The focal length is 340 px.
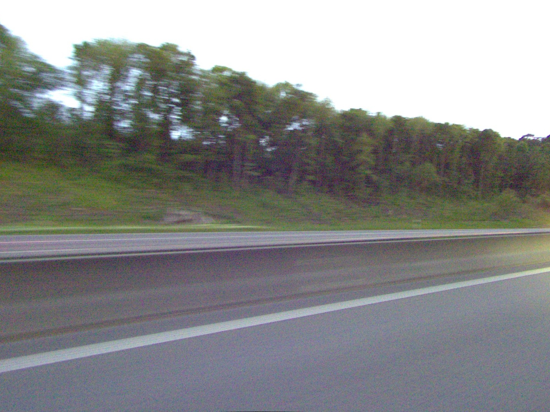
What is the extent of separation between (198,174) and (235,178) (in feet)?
45.4

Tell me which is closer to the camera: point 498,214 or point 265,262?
point 265,262

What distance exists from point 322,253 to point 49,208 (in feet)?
131

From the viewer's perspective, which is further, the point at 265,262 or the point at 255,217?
the point at 255,217

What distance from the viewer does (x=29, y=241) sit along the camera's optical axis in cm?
1495

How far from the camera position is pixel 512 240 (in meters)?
10.2

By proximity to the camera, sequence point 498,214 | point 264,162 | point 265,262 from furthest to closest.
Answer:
point 264,162
point 498,214
point 265,262

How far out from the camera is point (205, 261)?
4.91 meters

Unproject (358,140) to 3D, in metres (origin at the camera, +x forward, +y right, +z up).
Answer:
(76.25, 18.47, 14.14)

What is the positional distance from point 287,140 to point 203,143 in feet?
64.6

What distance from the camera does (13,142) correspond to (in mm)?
45140

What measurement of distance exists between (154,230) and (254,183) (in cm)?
4765

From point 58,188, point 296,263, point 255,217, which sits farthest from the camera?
point 255,217

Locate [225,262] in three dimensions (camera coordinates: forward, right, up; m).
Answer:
(5.12, -0.76, -0.83)

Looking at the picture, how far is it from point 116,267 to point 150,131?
188 feet

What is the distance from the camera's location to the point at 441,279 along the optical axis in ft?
24.3

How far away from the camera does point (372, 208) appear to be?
247 feet

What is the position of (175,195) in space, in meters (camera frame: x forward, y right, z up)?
(52.89, -15.77, 1.62)

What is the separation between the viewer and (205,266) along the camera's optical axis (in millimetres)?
4900

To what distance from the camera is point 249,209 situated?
55203 mm

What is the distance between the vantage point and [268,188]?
69.7 m

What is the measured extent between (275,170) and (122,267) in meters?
63.1

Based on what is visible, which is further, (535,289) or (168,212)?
(168,212)
